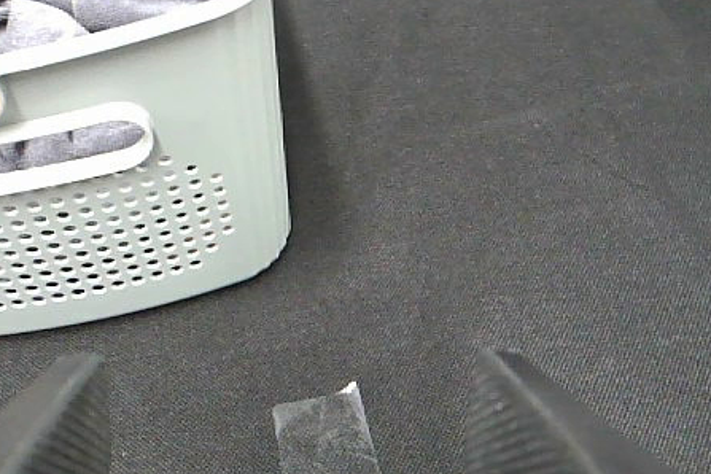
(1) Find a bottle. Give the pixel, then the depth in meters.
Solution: I can't see the bottle here.
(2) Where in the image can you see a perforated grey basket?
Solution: (178, 158)
